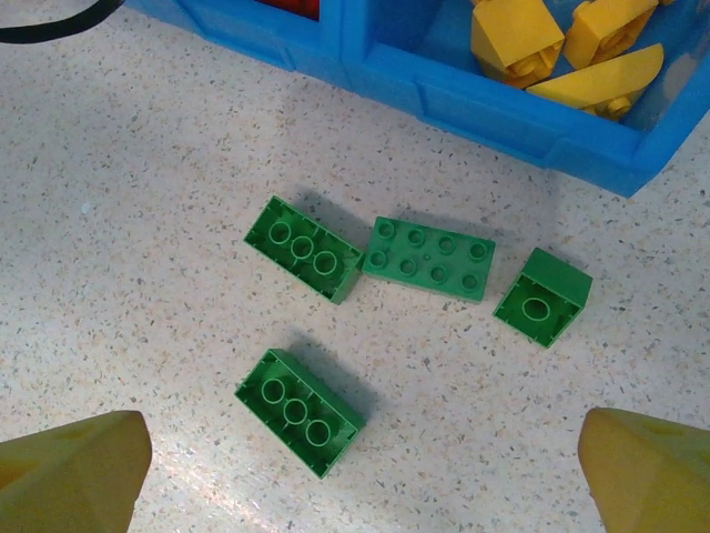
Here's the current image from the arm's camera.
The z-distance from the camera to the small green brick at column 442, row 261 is 22.3 cm.
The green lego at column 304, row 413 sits 23.0 cm from the camera.
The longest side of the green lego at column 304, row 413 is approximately 6.4 cm.
